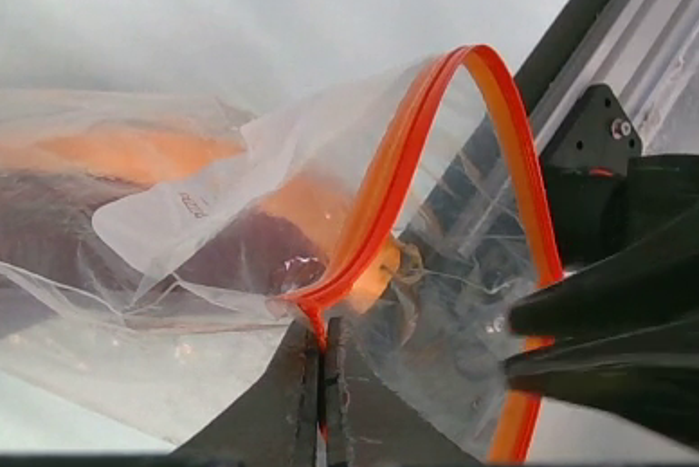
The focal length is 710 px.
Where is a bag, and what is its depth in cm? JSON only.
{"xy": [69, 237], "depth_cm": 30.6}
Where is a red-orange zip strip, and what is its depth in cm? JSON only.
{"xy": [526, 181], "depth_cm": 24.4}
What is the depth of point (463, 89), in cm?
43.4
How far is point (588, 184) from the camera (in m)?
0.427
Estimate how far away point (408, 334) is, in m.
0.424
